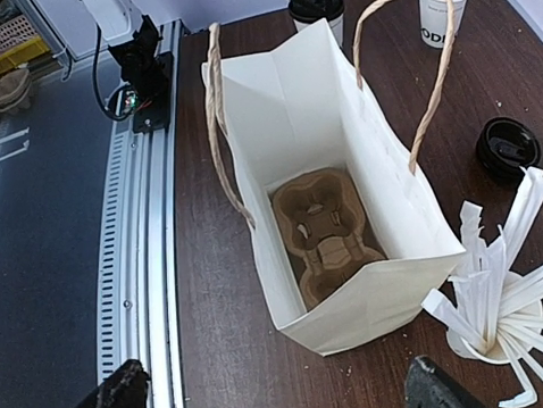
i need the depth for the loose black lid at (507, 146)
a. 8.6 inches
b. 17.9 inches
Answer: b. 17.9 inches
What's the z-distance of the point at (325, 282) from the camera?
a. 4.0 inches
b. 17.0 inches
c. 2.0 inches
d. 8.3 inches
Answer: b. 17.0 inches
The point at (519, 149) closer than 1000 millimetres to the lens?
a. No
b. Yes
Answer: b. Yes
